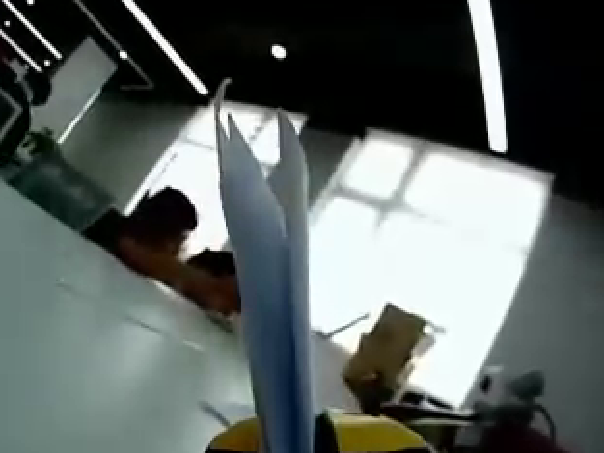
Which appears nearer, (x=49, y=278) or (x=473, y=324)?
(x=49, y=278)

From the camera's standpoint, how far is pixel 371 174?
3.39 metres

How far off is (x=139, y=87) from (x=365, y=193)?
4975mm

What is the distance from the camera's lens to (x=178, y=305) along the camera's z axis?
101.9 cm

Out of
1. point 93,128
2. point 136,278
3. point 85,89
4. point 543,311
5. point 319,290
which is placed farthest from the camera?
point 93,128

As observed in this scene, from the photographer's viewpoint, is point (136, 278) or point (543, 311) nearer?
point (136, 278)

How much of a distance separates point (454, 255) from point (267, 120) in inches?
103.02

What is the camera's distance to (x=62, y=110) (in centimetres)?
479.2

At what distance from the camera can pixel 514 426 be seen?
0.39m

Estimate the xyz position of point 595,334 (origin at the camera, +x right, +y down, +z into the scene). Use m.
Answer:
(1.803, 0.670, 1.969)

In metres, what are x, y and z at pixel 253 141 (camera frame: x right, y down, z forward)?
(-0.513, -0.902, 4.261)

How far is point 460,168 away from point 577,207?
100.8cm

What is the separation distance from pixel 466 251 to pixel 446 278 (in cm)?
24.7

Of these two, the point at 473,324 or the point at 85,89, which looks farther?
the point at 85,89

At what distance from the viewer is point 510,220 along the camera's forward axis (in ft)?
8.76

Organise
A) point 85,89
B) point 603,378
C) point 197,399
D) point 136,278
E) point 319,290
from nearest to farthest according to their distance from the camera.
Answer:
1. point 197,399
2. point 136,278
3. point 603,378
4. point 319,290
5. point 85,89

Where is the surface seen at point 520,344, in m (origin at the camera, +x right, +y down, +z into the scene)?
(1.334, 0.724, 2.170)

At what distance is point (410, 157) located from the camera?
3.34 m

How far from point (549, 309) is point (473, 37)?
75.80 inches

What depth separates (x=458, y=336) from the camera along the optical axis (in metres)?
2.37

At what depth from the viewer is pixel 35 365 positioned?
8.22 inches

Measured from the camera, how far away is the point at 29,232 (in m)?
0.56

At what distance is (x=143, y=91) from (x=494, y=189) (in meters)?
5.63
